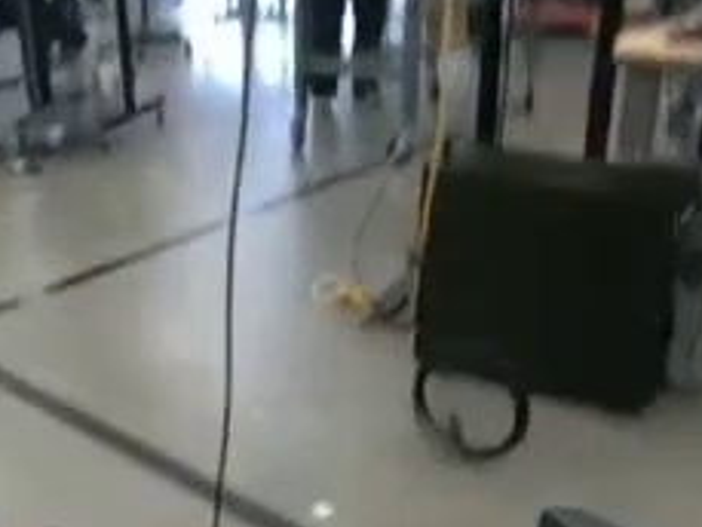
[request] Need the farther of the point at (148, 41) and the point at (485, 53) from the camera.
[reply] point at (148, 41)
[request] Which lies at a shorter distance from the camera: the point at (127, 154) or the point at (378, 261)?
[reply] point at (378, 261)
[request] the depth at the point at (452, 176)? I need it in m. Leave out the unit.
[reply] 2.41
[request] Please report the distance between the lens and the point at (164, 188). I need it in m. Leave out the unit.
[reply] 4.19
